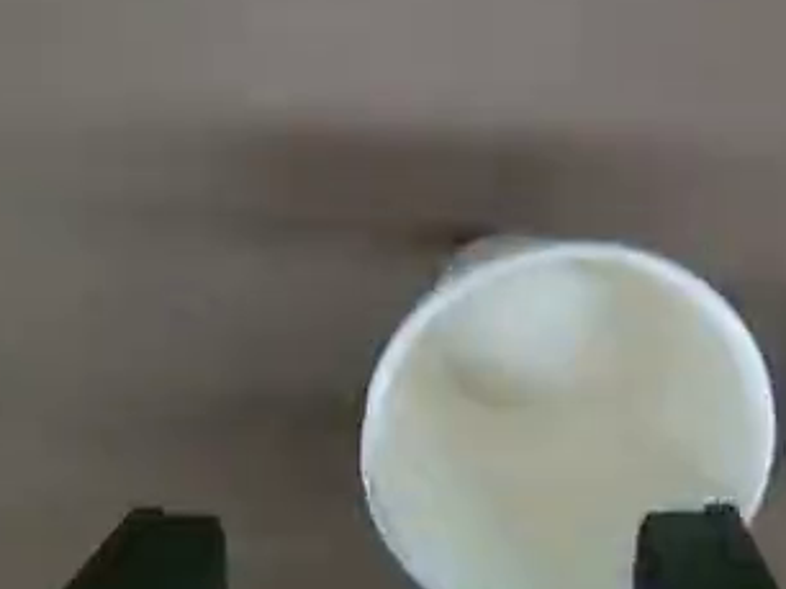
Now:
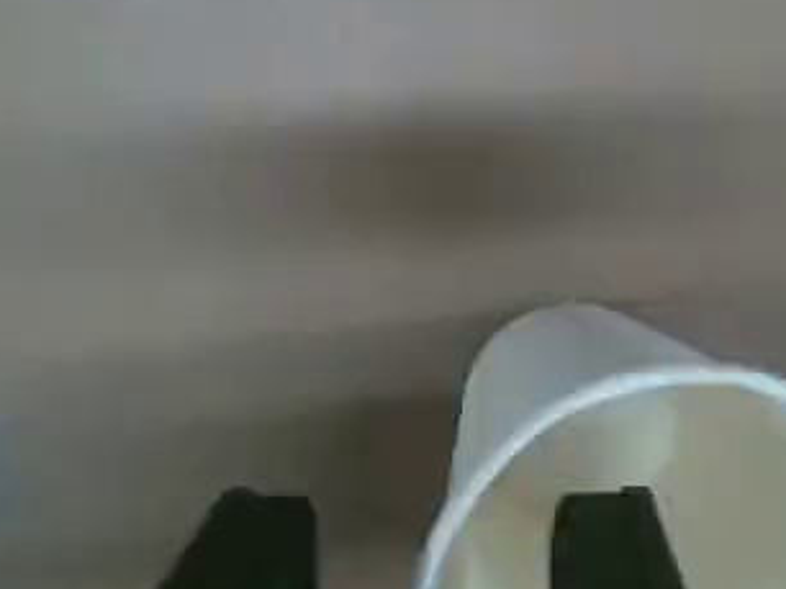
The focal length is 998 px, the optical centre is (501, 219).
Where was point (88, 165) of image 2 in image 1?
[621, 123]
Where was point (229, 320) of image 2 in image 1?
[700, 262]
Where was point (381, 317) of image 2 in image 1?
out of view
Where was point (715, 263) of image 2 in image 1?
out of view
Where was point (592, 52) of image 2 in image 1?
out of view
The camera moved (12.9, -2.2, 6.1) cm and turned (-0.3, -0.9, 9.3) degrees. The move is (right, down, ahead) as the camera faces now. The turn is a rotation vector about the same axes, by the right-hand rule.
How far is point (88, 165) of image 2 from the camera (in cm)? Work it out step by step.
In image 1: (621, 123)
Lens distortion: small
Without the rotation = (621, 123) rotated by (0.3, 0.9, -9.3) degrees = (619, 98)
Disparity in x = 619 − 88 = 531 px
Pixels from centre = 619 − 501 = 118 px
Depth = (focal length × move right − pixels from centre × move ahead) / disparity = (998 × 12.9 − 118 × 6.1) / 531 = (12874.2 − 719.8) / 531 = 12154.4 / 531 = 22.9 cm
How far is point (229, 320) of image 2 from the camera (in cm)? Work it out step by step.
In image 1: (700, 262)
Lens distortion: small
Without the rotation = (700, 262) rotated by (0.3, 0.9, -9.3) degrees = (720, 223)
Disparity in x = 720 − 229 = 491 px
Pixels from centre = 720 − 501 = 219 px
Depth = (focal length × move right − pixels from centre × move ahead) / disparity = (998 × 12.9 − 219 × 6.1) / 491 = (12874.2 − 1335.9) / 491 = 11538.3 / 491 = 23.5 cm
